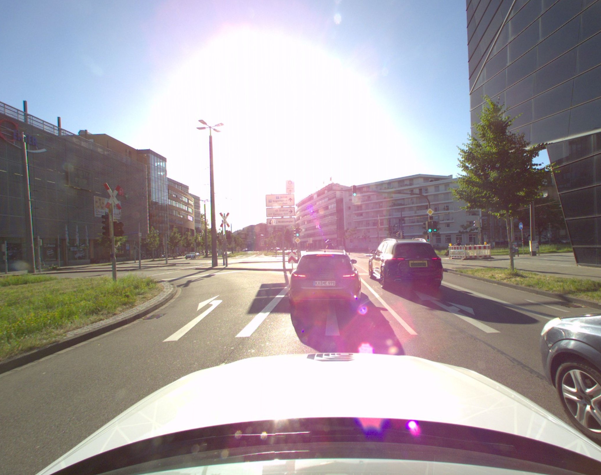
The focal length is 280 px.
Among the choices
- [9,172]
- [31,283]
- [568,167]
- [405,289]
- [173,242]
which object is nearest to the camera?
[405,289]

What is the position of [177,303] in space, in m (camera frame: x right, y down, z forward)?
(-3.64, 1.99, 8.91)

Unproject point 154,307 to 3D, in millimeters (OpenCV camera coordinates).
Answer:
(-3974, 1932, 8212)

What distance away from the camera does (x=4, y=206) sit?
44.5 m

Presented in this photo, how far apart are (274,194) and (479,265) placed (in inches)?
539

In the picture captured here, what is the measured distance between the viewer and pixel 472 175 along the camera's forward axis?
1080cm

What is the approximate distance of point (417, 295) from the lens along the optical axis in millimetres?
8206

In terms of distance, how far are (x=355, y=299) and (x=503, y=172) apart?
10131mm

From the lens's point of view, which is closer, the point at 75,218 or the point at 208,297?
the point at 208,297

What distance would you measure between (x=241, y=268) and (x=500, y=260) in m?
18.2

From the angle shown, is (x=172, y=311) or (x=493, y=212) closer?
(x=172, y=311)

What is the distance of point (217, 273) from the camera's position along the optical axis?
1902 cm

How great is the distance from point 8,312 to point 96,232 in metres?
61.6

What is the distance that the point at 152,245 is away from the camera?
6228 centimetres

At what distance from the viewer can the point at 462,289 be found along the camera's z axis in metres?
9.12

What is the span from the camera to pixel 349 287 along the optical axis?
6.61m

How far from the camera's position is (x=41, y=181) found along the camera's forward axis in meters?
49.6

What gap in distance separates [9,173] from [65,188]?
7.81 metres

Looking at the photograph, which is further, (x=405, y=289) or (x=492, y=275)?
(x=492, y=275)

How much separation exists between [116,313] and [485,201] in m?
13.5

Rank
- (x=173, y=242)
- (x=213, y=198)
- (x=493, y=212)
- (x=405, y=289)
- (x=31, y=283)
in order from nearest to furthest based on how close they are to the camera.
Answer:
1. (x=405, y=289)
2. (x=493, y=212)
3. (x=31, y=283)
4. (x=213, y=198)
5. (x=173, y=242)

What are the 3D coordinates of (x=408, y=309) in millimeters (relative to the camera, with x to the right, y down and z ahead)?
(2621, 1715, 6527)

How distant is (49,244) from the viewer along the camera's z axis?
50695 millimetres
